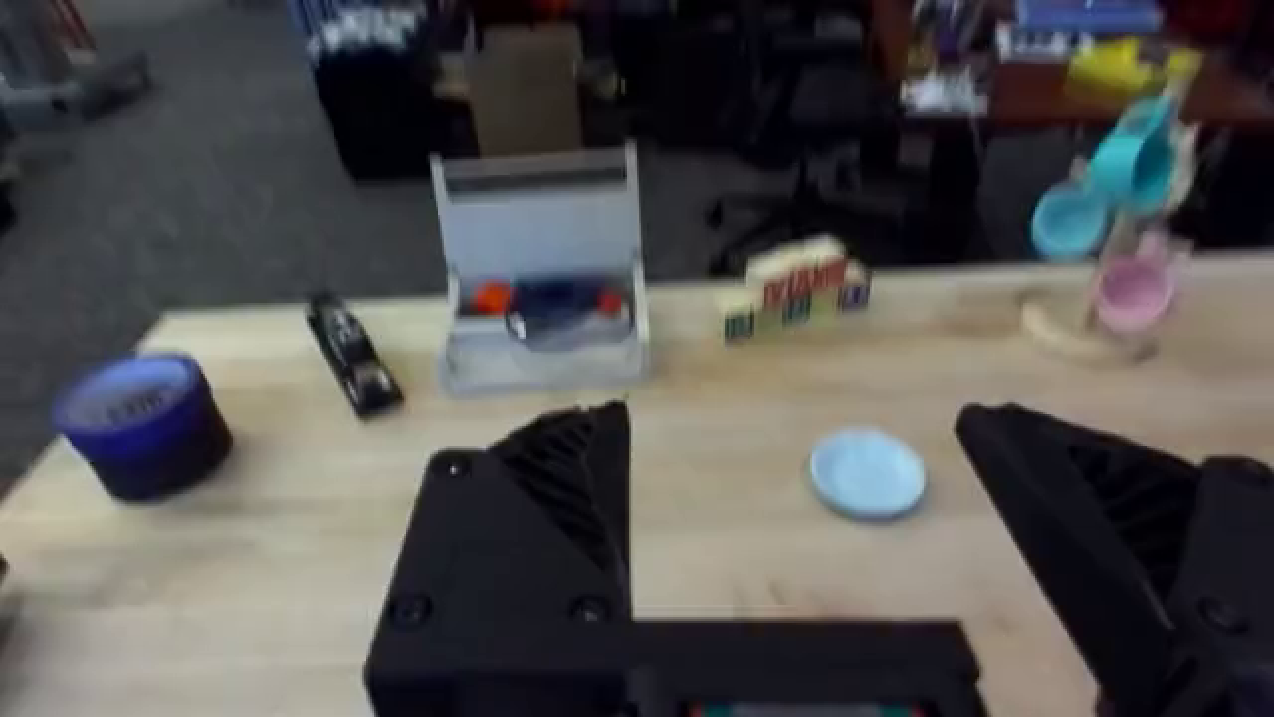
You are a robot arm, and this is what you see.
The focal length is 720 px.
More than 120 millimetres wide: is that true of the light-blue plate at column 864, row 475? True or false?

false

